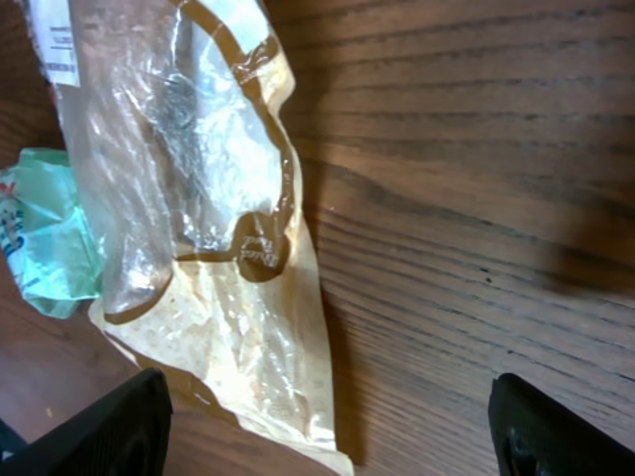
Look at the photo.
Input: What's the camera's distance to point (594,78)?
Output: Roughly 85 mm
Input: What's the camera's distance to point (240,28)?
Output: Roughly 106 mm
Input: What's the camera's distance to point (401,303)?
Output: Roughly 135 mm
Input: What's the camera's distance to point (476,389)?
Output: Roughly 131 mm
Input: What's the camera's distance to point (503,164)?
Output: Roughly 102 mm
